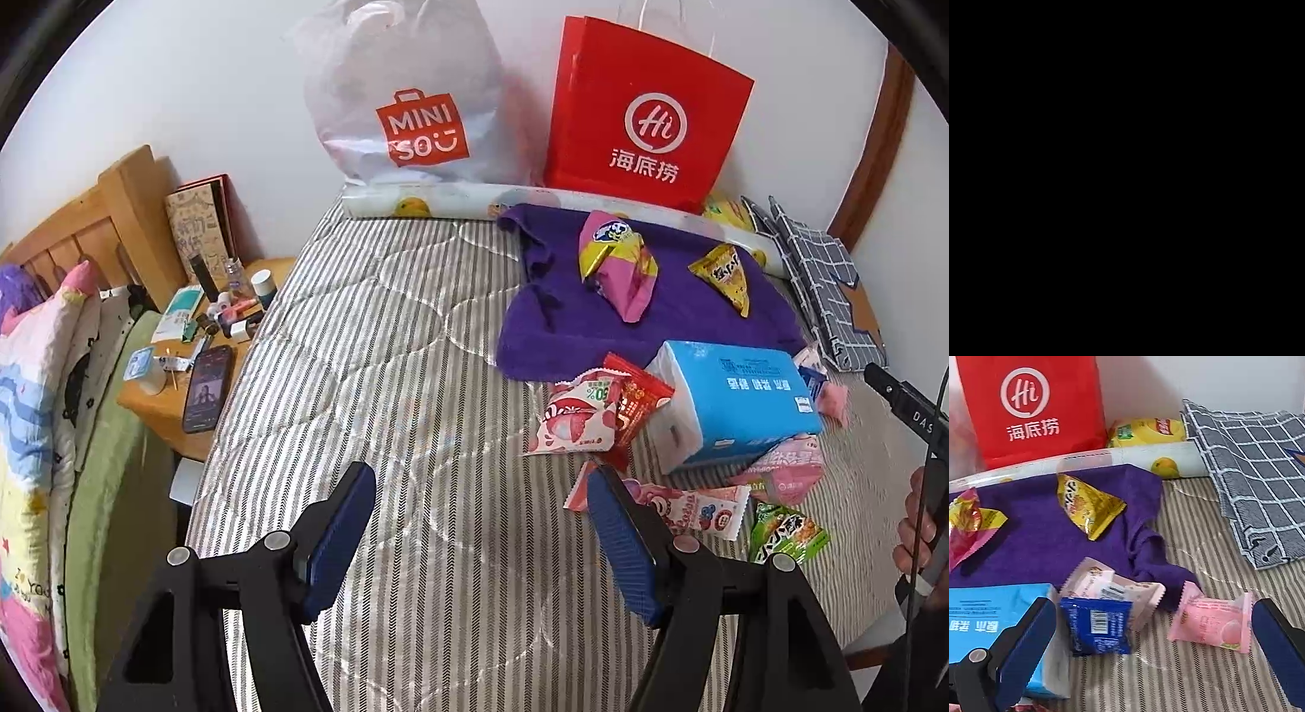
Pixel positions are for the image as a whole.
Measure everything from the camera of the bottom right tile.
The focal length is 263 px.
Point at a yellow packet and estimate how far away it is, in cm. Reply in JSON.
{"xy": [1086, 506], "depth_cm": 30.1}
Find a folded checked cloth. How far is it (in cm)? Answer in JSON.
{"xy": [1278, 480], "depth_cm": 33.6}
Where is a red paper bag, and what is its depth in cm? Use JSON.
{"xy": [1031, 395], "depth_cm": 33.4}
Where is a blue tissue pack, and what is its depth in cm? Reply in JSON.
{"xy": [963, 616], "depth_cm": 16.0}
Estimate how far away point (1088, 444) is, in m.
0.401
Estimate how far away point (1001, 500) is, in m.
0.356
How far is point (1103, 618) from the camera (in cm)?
18.8
